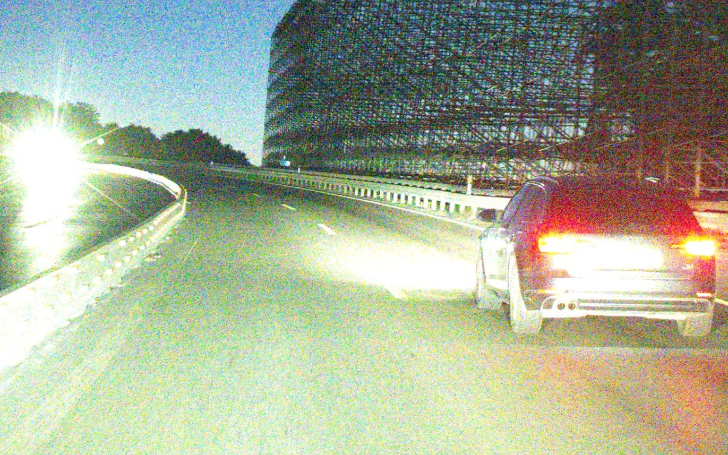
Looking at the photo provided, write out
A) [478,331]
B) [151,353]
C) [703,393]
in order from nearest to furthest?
1. [703,393]
2. [151,353]
3. [478,331]

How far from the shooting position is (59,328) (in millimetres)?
15270

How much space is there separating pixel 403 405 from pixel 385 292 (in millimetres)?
9900

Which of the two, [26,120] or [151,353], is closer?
[151,353]

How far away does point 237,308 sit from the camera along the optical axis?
1929 cm

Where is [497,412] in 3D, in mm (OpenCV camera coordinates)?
(848, 1165, 11568)

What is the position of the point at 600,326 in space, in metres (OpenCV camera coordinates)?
(1.91, 0.79, 14.78)

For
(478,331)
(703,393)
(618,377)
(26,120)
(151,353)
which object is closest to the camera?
(703,393)

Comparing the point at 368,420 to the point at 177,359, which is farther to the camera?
the point at 177,359

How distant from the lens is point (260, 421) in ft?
35.8

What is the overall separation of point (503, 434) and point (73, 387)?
128 inches

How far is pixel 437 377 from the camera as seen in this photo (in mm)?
13317

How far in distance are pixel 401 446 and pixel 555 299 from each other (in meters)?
5.08

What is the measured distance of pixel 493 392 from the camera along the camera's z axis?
41.4 ft

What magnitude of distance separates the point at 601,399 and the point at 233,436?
121 inches

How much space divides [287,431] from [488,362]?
4172 mm

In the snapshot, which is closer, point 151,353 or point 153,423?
point 153,423

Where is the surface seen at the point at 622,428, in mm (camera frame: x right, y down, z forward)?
(1555, 1198, 10996)

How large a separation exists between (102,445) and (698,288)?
624 centimetres

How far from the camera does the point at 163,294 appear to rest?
2078cm

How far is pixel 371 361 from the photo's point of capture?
1428 cm

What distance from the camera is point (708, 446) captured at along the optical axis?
10.4 m

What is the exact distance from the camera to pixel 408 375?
43.9 feet
